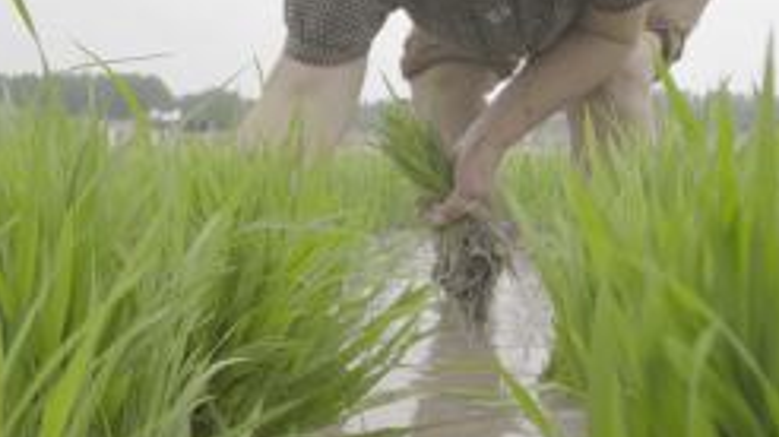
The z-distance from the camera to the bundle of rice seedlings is 1.72m.
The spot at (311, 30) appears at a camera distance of 1.73m.
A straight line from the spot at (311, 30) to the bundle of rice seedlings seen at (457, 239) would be 0.32m long.
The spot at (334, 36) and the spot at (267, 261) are 0.66m apart.
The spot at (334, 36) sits 1.74m from the camera.
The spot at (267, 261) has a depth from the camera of 1.11m.
